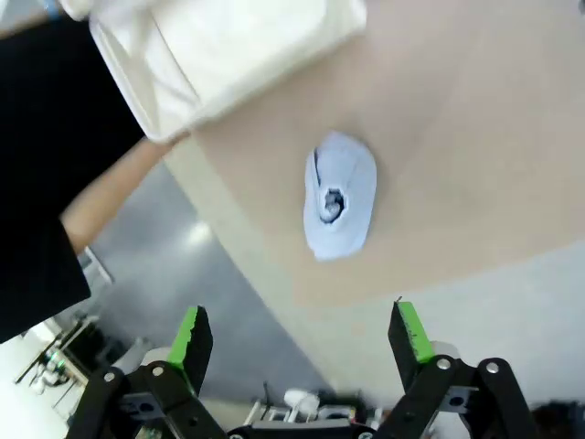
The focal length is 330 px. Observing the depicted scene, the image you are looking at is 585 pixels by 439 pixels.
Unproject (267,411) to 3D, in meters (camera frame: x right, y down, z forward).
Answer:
(-0.233, 1.825, 2.869)

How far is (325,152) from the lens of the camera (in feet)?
1.162

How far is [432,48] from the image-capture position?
32.0 centimetres

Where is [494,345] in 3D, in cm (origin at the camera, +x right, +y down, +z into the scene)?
(117.2, 70.3, 157.5)

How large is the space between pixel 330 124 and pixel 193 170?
1440 millimetres

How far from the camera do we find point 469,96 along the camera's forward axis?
1.083 ft

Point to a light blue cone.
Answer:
(340, 194)

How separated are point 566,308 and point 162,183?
241.9 centimetres

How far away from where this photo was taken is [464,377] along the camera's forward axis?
0.285 ft

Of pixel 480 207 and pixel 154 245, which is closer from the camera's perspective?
pixel 480 207

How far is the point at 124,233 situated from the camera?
232.0 centimetres

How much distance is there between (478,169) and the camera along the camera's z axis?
369 millimetres

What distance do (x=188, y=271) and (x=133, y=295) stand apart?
99.3 centimetres

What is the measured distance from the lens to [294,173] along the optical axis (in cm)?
47.4

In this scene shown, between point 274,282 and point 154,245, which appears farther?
point 154,245

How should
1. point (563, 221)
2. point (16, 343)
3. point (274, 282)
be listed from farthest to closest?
point (16, 343) > point (274, 282) > point (563, 221)

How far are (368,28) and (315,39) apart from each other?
10.7 centimetres

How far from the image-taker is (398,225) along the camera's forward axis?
0.454 metres
